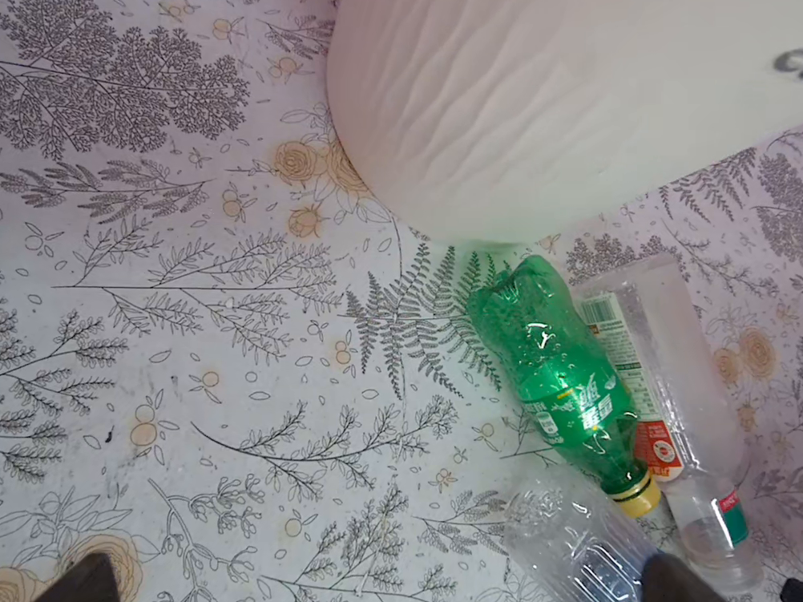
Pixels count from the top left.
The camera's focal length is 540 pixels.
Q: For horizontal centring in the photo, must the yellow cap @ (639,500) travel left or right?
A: left
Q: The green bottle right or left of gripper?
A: right
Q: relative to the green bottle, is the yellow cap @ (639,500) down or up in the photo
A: down
